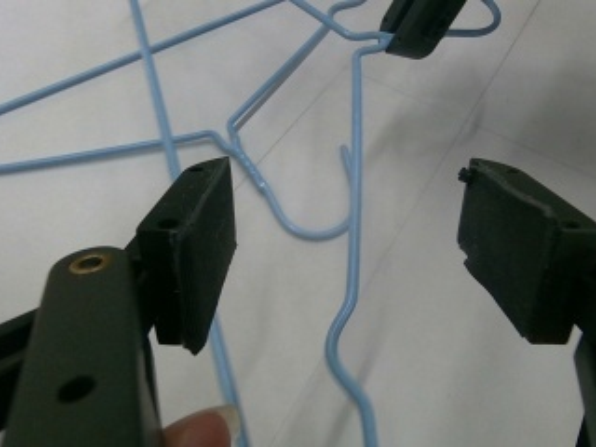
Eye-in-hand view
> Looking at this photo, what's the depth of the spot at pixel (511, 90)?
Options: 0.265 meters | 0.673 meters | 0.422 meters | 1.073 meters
0.265 meters
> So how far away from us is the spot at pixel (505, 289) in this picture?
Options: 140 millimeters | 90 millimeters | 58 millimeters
90 millimeters
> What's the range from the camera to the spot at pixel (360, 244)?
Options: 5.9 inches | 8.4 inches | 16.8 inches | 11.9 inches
8.4 inches
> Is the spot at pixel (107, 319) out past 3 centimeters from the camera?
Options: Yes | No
Yes
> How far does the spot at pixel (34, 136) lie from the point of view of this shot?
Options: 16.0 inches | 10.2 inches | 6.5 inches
10.2 inches
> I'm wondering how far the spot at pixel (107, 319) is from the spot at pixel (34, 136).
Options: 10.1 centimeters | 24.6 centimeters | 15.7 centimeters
24.6 centimeters
